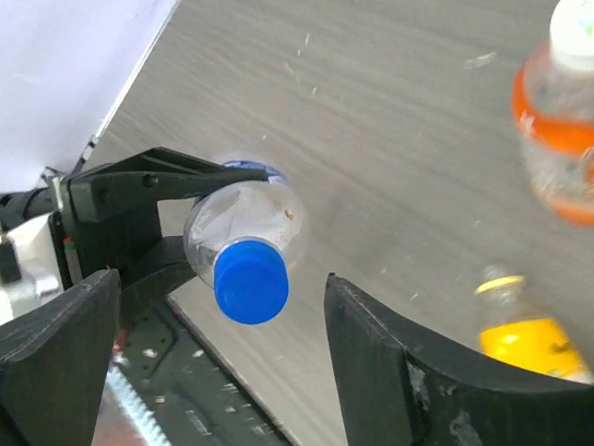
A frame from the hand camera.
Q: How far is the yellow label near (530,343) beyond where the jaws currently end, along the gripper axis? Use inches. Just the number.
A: 2.2
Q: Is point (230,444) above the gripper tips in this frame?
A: no
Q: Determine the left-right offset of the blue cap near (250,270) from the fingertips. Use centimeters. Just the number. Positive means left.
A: -1.2
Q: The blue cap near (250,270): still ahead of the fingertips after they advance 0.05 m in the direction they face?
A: no
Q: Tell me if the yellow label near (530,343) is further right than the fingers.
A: yes
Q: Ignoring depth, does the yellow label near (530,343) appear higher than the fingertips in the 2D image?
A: no
